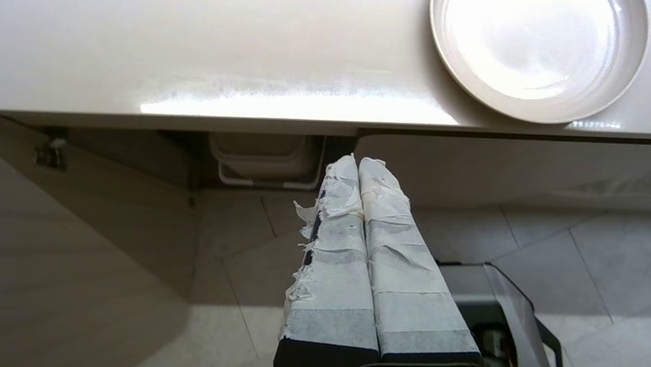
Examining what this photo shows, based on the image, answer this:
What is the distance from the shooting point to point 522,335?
0.945 metres

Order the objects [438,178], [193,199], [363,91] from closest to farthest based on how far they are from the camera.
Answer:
[363,91] < [438,178] < [193,199]

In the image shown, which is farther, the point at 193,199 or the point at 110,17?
the point at 193,199

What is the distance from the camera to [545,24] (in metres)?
0.389

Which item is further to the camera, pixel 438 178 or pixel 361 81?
pixel 438 178

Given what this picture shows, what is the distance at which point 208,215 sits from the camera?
124.2cm

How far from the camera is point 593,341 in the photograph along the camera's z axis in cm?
119.8

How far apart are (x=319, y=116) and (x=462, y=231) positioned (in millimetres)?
1020

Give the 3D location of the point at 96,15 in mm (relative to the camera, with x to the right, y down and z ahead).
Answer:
(-216, -158, 370)

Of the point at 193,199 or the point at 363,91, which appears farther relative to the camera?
the point at 193,199

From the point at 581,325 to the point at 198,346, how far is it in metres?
1.200

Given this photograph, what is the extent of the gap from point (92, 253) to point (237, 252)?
62.6 centimetres

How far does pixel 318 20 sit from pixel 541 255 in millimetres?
1176

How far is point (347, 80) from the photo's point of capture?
37.0 centimetres

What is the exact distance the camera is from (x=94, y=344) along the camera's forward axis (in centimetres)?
65.0

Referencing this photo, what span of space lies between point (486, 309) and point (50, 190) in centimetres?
97.3

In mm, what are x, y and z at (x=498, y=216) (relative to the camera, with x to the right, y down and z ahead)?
(563, 110, 1266)

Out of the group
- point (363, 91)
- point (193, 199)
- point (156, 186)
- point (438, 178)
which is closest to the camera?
point (363, 91)

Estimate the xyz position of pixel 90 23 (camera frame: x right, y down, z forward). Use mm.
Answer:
(-221, -150, 368)

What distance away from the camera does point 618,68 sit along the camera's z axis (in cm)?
37.3

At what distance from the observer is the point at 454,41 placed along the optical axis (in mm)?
382

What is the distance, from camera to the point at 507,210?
1.264m

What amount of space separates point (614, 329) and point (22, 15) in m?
1.585
